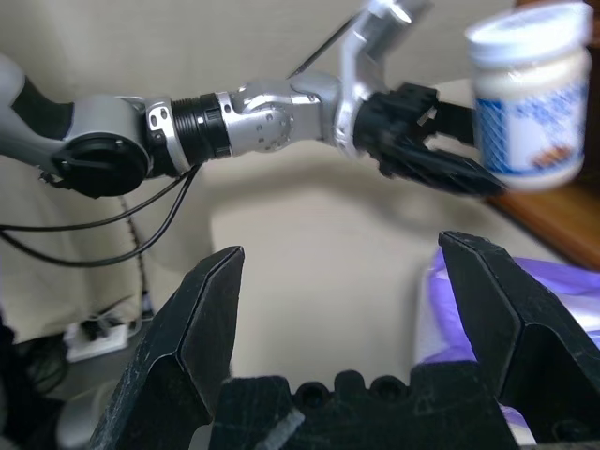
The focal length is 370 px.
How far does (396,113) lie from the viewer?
0.271m

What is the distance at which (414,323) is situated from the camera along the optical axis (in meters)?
0.247

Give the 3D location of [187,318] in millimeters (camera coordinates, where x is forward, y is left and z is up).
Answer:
(73, 22, -19)

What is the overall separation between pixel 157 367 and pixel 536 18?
253 millimetres

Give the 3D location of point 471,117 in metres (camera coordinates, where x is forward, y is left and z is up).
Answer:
(0.270, -0.129, 0.081)

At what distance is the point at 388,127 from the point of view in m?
0.269

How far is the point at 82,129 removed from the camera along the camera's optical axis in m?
0.265

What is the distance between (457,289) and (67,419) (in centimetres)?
38.6

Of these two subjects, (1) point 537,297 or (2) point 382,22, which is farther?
(2) point 382,22

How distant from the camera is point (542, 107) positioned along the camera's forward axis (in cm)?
20.5

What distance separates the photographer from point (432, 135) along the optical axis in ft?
0.973

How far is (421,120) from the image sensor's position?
0.278 meters

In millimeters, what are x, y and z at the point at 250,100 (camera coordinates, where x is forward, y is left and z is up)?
(299, 39, 103)

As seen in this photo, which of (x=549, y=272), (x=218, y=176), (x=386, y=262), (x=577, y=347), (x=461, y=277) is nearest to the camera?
(x=577, y=347)

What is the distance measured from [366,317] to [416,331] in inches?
1.64

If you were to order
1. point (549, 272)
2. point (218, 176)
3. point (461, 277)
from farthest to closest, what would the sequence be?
point (218, 176) > point (549, 272) > point (461, 277)

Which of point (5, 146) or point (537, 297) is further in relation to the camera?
point (5, 146)

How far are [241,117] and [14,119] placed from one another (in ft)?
0.524

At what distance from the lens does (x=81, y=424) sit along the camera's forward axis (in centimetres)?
33.7

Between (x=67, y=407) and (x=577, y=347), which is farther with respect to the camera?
(x=67, y=407)

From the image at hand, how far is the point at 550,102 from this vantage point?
0.667 feet

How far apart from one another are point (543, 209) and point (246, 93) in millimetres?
280

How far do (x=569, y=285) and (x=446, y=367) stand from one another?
18.7cm
